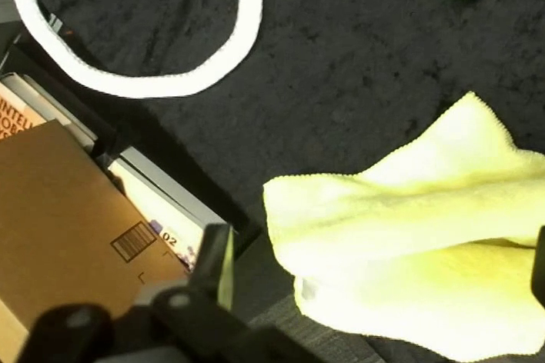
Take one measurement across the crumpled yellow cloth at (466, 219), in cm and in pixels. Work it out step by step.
True size ≈ 12.9 cm
Edges: (427, 129), (526, 354)
Size in pixels = √((526 − 427)² + (354 − 129)²) = 246 px
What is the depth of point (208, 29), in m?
0.350
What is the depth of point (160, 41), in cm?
36.3
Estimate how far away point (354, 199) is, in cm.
30.8
